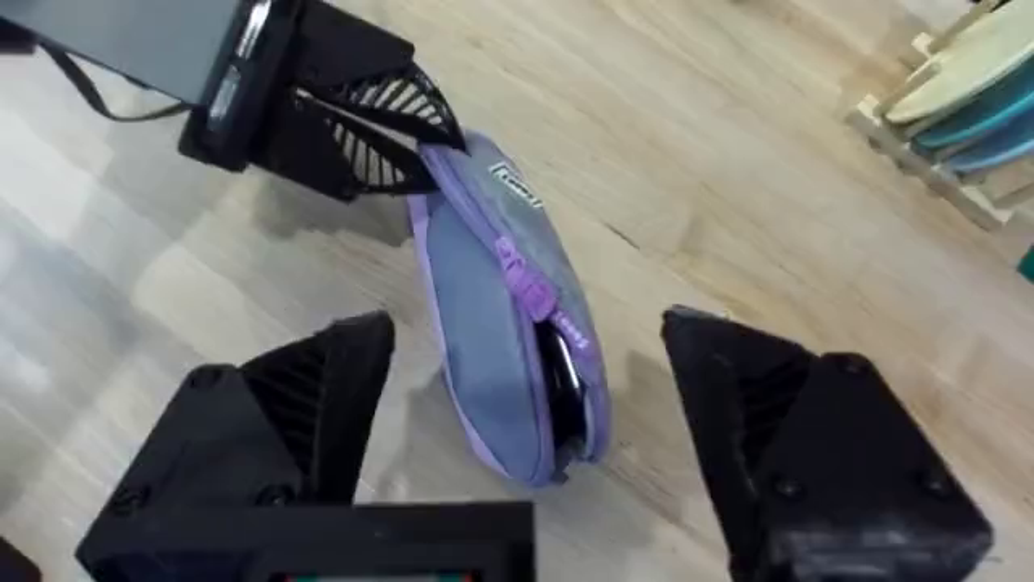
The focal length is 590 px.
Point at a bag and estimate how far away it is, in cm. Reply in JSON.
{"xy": [483, 324], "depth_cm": 31.3}
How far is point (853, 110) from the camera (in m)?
0.418
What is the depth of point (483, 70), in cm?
42.7
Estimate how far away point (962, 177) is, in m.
0.405
